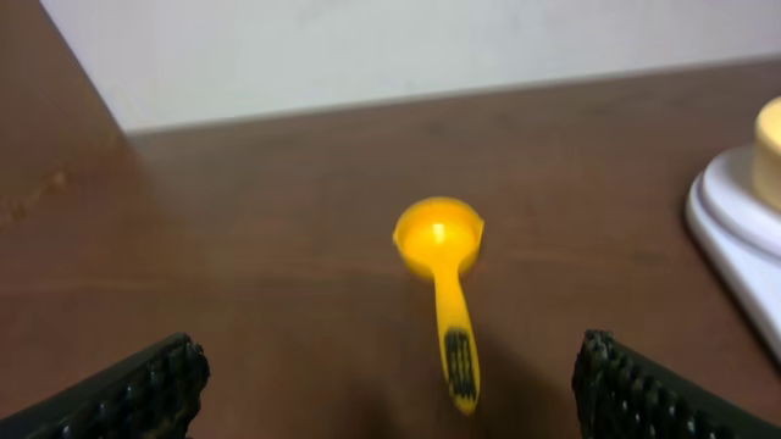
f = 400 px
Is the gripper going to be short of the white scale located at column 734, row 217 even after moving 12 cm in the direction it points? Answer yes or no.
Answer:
yes
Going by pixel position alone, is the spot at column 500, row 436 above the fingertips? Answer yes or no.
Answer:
no
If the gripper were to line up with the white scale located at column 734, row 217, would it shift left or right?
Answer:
right
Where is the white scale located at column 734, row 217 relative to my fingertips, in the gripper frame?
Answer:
22.3 cm to the right, then 3.9 cm down, then 16.1 cm forward
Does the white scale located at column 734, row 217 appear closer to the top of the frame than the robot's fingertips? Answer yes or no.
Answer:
yes
